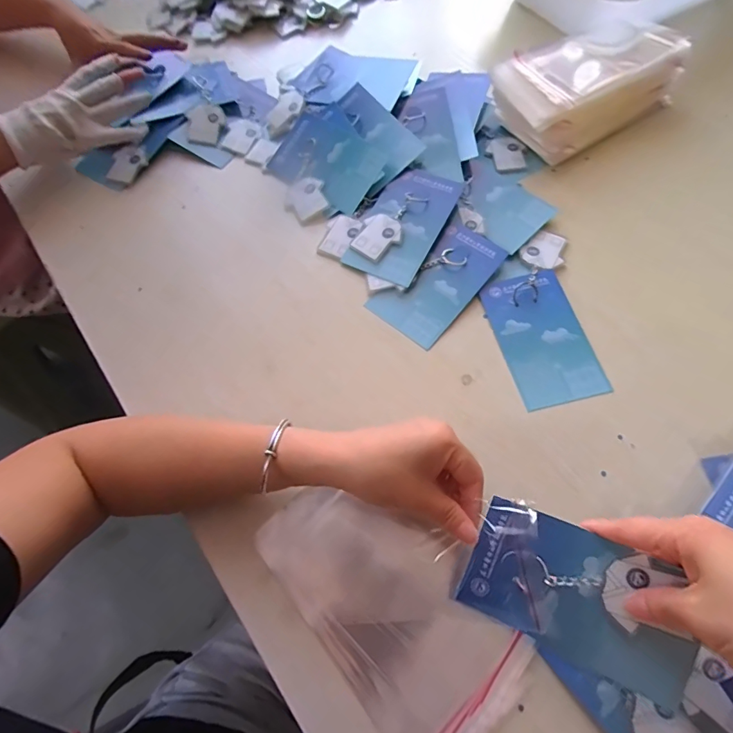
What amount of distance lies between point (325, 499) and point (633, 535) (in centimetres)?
21.3

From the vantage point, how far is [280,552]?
1.125ft

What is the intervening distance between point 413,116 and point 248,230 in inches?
9.24

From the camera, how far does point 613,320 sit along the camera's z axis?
42.8 centimetres

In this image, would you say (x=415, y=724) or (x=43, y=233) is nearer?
(x=415, y=724)

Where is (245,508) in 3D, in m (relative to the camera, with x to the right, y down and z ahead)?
(-0.097, 0.114, 0.358)

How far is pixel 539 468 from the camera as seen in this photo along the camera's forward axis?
368mm

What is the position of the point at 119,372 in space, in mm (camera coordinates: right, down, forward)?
(-248, 6, 449)

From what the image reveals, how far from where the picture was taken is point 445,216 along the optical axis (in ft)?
1.529

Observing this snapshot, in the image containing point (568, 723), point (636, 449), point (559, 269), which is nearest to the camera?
point (568, 723)

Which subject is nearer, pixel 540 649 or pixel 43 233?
pixel 540 649

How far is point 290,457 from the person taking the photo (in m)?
0.305

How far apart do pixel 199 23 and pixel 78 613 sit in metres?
1.219

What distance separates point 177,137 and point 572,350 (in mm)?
526

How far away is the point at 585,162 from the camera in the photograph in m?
0.529

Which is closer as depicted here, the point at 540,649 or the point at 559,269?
the point at 540,649

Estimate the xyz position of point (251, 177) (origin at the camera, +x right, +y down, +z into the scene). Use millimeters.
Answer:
(-139, -228, 539)

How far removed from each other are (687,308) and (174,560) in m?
1.169

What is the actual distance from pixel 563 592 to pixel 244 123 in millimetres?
613

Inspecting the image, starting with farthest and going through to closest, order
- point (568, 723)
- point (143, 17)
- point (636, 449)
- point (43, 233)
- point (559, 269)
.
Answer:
1. point (143, 17)
2. point (43, 233)
3. point (559, 269)
4. point (636, 449)
5. point (568, 723)

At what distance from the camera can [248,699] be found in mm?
471

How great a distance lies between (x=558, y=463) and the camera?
369 millimetres

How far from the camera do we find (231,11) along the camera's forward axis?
67.7cm
